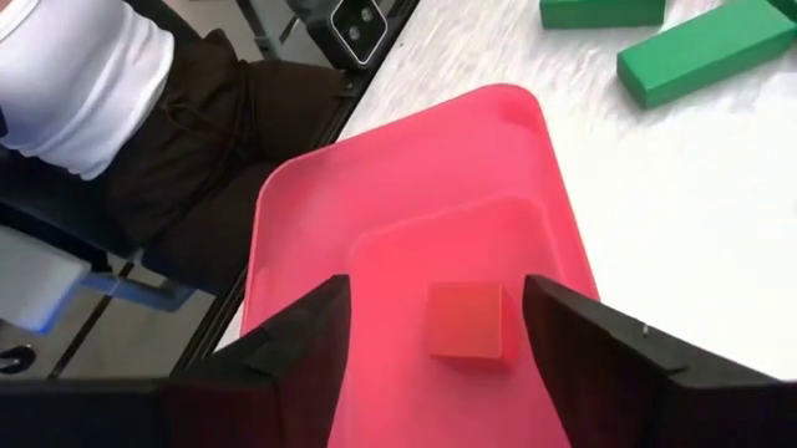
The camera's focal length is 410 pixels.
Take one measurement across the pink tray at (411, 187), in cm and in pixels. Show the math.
Physical size: about 14.3 cm
Edges: (248, 266), (589, 266)
Size in the image = 589 - 248 = 341 px
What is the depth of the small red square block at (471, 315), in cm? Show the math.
Physical size: about 2.9 cm
Edges: (471, 283), (471, 360)
Size in the image = 360 - 283 = 77 px
Depth = focal length * physical size / size in the image = 410 * 2.9 / 77 = 15.4 cm
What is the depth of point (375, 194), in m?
0.208
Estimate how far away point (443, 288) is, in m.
0.168
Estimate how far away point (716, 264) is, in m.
0.156
